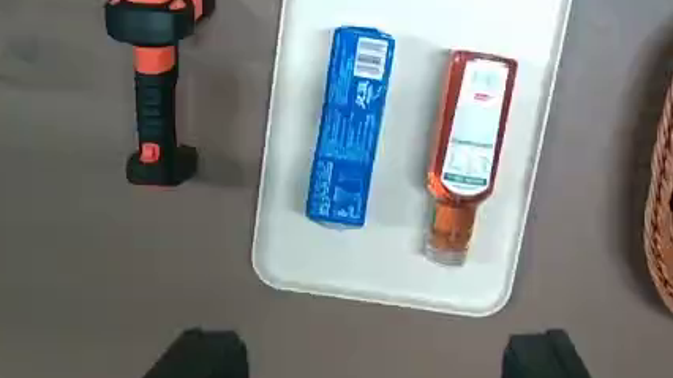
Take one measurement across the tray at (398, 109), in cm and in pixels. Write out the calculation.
Real size ≈ 26.5 cm
Endpoints: (272, 88), (542, 133)
Size in the image = √((542 − 272)² + (133 − 88)²) = 274 px
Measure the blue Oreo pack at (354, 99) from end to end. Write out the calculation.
Real size ≈ 17.5 cm
Endpoints: (333, 224), (366, 29)
Size in the image = √((366 − 333)² + (224 − 29)²) = 198 px
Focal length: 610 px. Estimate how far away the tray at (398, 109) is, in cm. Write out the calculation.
Depth = focal length × real size / size in the image = 610 × 26.5 / 274 = 59.0 cm
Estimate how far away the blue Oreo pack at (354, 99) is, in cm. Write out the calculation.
Depth = focal length × real size / size in the image = 610 × 17.5 / 198 = 53.9 cm
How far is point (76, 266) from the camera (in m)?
0.614
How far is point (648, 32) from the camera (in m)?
0.584
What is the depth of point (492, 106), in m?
0.533
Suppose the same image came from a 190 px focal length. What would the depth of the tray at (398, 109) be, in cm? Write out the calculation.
Depth = focal length × real size / size in the image = 190 × 26.5 / 274 = 18.4 cm
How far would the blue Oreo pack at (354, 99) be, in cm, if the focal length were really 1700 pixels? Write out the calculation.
Depth = focal length × real size / size in the image = 1700 × 17.5 / 198 = 150.3 cm
